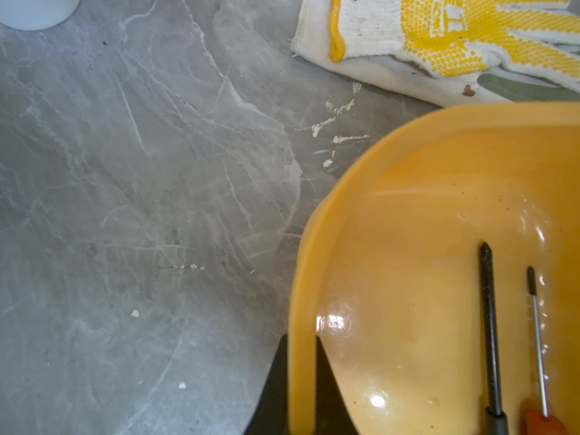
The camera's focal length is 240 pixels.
true distance the spot at [112, 342] to the spot at [517, 65] - 34 cm
depth to the spot at [112, 342] - 15 cm
the spot at [284, 248] camera depth - 16 cm
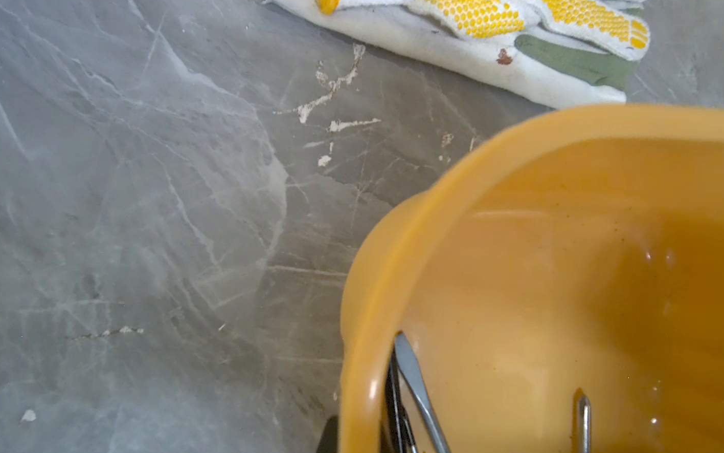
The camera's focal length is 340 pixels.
true distance the spot at [278, 228] to the spot at [655, 384] - 19 cm
depth to the spot at [278, 228] - 16 cm
the spot at [678, 434] camera depth - 15 cm
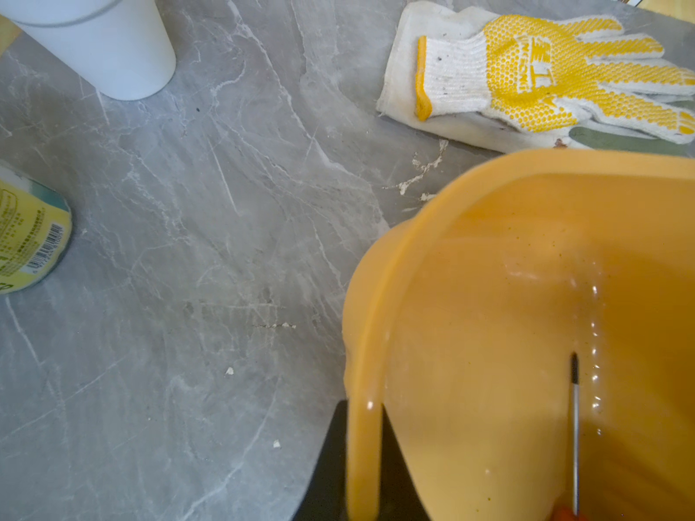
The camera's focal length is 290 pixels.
true distance the spot at [261, 48] to the spot at [292, 82] - 4 cm
depth to the spot at [419, 446] - 14 cm
the spot at [205, 355] camera depth - 18 cm
